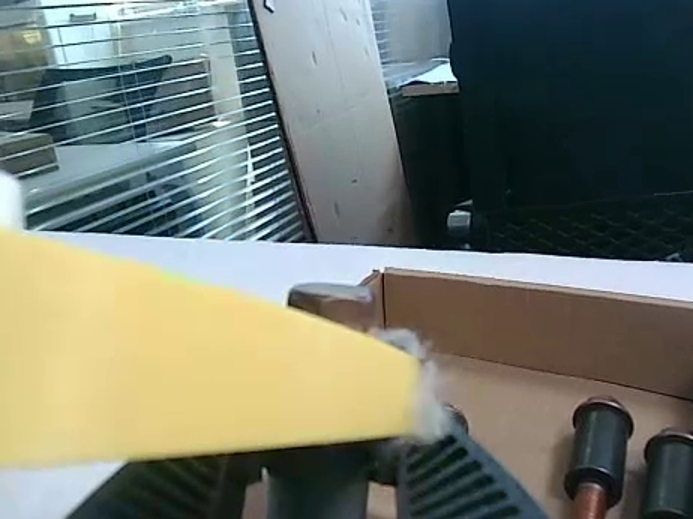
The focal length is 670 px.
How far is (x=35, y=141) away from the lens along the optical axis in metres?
0.907

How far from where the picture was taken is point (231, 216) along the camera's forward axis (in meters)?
1.119

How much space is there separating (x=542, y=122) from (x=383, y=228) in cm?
59.8

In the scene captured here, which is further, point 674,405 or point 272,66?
point 272,66

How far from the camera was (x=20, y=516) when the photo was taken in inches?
10.56

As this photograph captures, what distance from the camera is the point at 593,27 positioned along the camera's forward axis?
64.0cm

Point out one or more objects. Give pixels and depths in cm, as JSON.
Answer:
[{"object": "black sleeve", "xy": [308, 501], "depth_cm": 11.7}, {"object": "cardboard box", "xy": [557, 327], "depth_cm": 28.5}]

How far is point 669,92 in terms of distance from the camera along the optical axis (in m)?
0.634

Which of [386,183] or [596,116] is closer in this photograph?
[596,116]

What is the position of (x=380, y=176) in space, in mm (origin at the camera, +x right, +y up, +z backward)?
(62, 153, -1253)

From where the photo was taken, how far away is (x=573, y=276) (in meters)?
0.391

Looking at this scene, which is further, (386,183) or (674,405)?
(386,183)

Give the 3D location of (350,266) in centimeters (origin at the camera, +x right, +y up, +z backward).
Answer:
(0.3, -0.5, -47.4)

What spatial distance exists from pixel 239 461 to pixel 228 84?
114.1 centimetres

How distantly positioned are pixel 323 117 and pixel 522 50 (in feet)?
1.400

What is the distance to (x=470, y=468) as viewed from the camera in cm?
9.9

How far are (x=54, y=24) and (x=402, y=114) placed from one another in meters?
0.688

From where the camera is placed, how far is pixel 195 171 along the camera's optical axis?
1.055 meters
